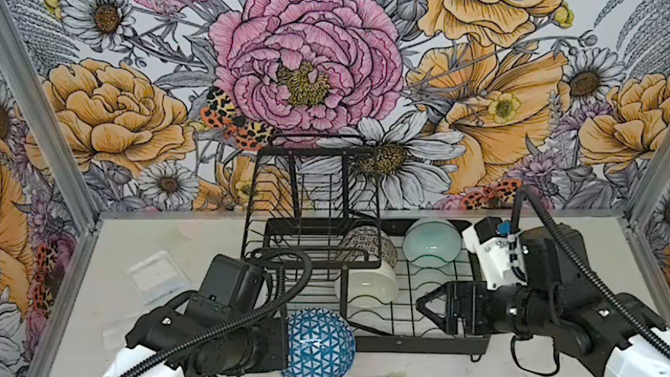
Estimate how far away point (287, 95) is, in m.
1.062
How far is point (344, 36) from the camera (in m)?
0.979
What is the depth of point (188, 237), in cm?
121.3
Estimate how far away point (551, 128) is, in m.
1.121
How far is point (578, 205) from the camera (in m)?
1.287
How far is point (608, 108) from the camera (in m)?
1.085
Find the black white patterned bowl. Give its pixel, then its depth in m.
(377, 247), 0.855 m
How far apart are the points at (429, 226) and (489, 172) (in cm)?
21.2
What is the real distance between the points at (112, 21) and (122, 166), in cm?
31.6
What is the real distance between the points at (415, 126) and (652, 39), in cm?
42.3
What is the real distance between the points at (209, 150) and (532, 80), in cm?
62.7
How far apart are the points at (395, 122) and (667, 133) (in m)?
0.531
